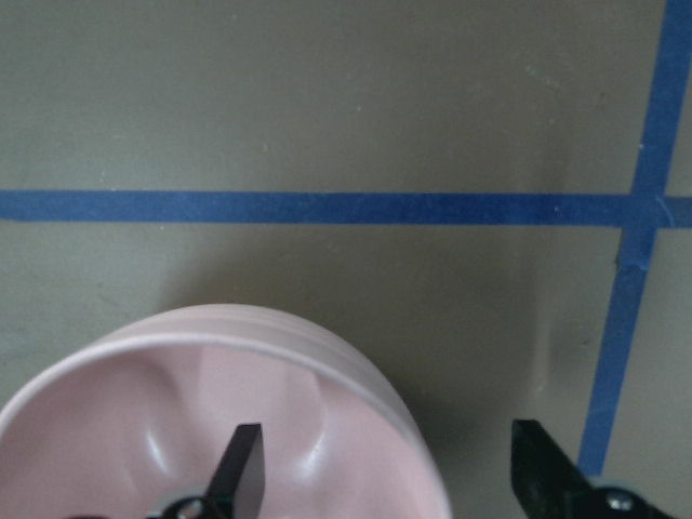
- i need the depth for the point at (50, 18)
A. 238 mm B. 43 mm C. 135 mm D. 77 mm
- C. 135 mm
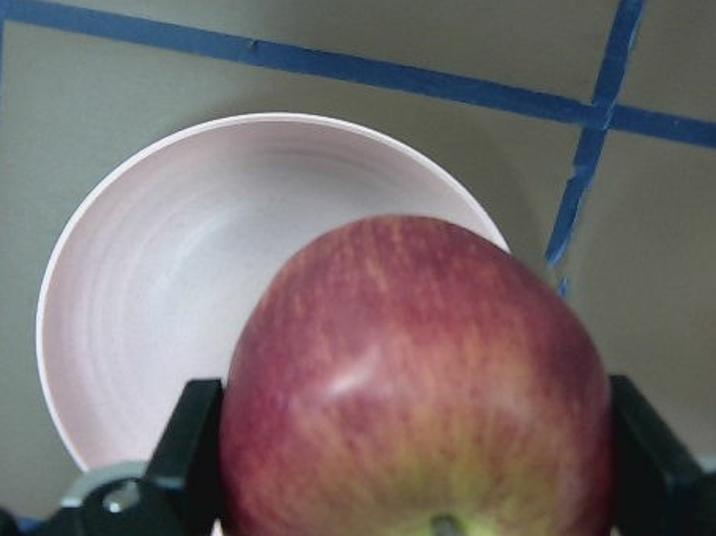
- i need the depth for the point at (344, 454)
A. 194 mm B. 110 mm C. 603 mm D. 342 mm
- B. 110 mm
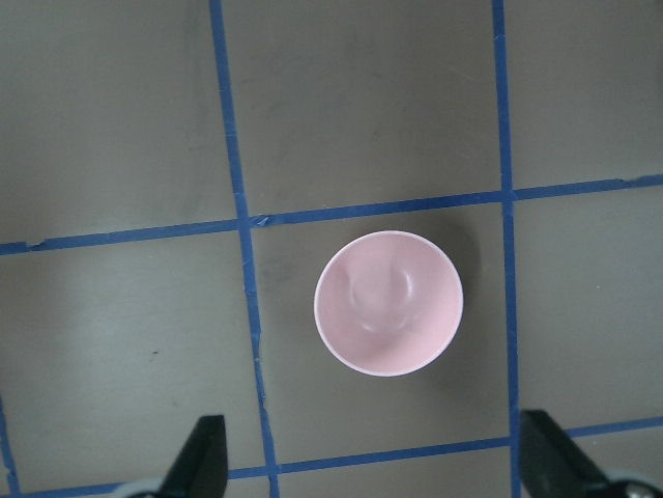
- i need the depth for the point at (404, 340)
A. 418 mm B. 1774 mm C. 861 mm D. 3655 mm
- A. 418 mm
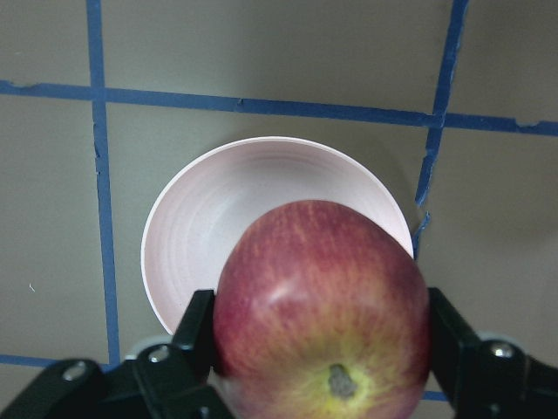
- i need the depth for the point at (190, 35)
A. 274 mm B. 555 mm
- A. 274 mm
